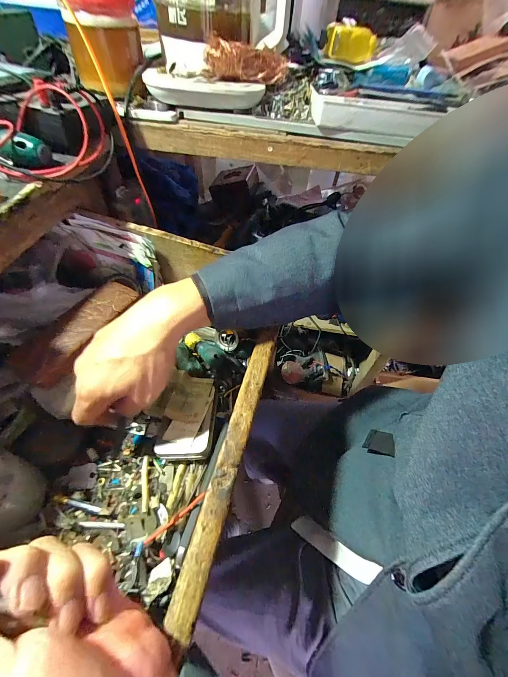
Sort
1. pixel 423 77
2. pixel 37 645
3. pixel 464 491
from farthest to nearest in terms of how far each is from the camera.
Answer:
pixel 423 77 > pixel 464 491 > pixel 37 645

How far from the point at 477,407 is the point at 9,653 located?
0.857 ft

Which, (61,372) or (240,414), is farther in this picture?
(61,372)

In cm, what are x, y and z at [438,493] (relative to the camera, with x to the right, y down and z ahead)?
(12.2, 10.3, 18.7)

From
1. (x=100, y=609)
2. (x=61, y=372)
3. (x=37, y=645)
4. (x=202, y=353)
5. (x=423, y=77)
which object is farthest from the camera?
(x=423, y=77)

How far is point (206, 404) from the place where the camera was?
0.330 m

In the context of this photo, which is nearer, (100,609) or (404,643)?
(100,609)

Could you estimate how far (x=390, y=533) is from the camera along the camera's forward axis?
0.299 m

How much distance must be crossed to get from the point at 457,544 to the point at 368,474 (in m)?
0.195

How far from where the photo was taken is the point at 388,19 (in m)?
1.848

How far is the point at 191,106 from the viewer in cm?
38.2

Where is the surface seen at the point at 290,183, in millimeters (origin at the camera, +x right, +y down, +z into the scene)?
(105, -443, 806)

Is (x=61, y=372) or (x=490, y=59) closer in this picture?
(x=61, y=372)

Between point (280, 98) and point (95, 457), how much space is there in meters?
0.541

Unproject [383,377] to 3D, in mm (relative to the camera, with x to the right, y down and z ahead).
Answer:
(374, 112, 811)

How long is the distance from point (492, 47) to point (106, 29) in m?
2.587

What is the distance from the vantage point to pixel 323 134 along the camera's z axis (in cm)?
37.9

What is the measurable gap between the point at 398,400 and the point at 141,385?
374 millimetres

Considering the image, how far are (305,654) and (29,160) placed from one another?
0.626 m

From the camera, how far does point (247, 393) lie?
0.267 metres

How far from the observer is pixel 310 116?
0.400 m

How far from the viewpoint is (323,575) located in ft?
1.140

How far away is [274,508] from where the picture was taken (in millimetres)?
422
